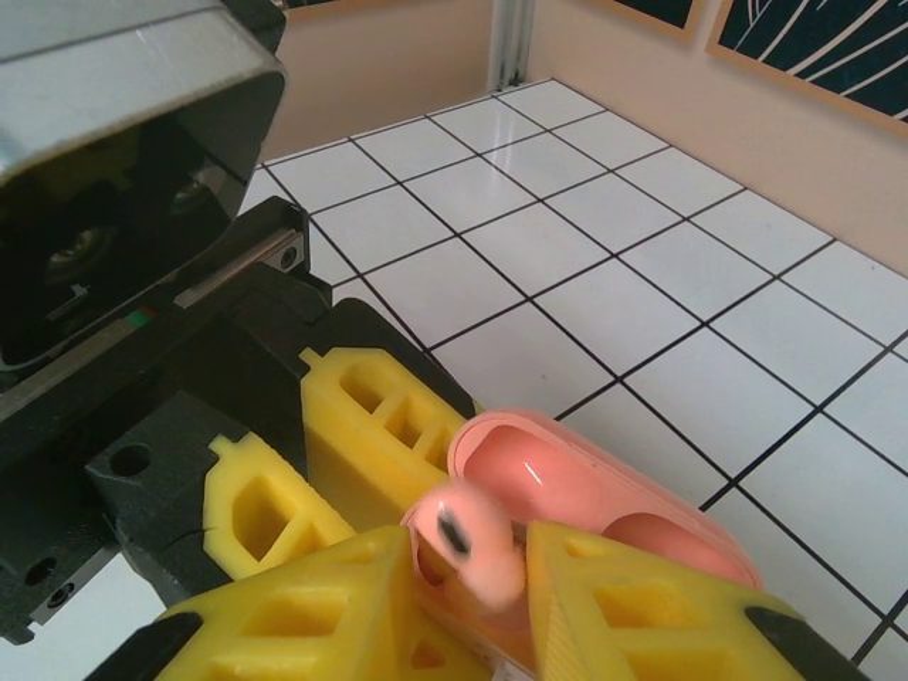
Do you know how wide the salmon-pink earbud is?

approximately 11 millimeters

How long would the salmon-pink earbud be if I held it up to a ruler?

approximately 20 millimeters

